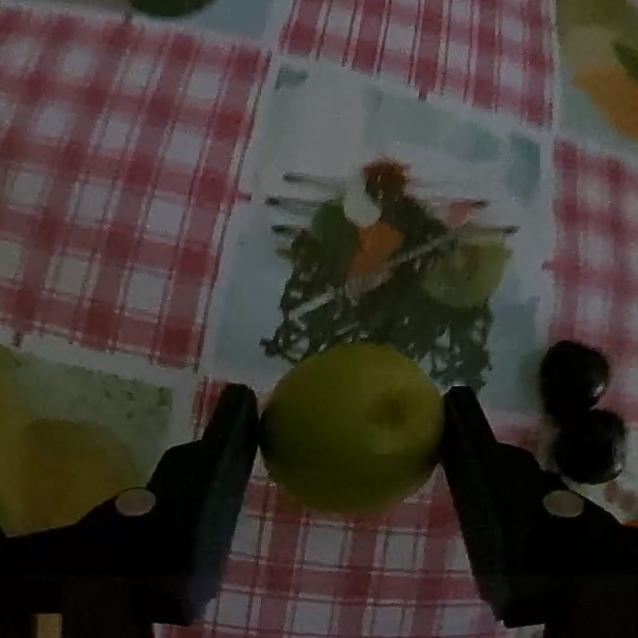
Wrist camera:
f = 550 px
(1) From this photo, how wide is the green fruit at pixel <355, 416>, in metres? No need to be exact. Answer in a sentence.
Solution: The green fruit at pixel <355, 416> is approximately 0.04 m in width.
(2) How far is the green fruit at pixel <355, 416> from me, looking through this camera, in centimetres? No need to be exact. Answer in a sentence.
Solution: The camera sees the green fruit at pixel <355, 416> at a depth of 11 cm.
